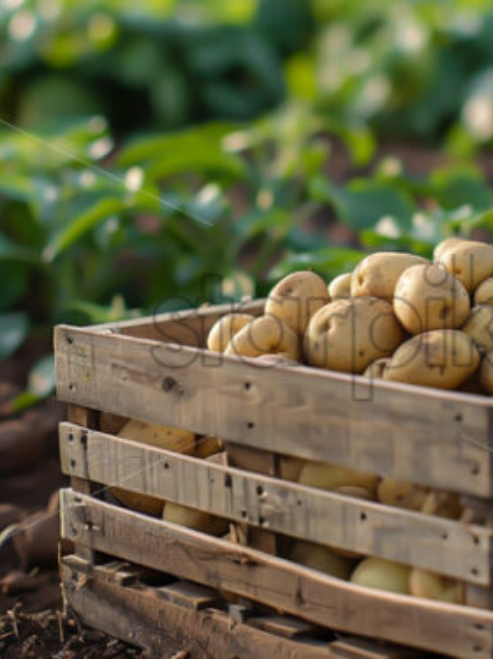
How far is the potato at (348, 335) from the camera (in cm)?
244.5
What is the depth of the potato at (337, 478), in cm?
234.6
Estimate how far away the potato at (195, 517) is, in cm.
256.6
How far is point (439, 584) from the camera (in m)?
2.182
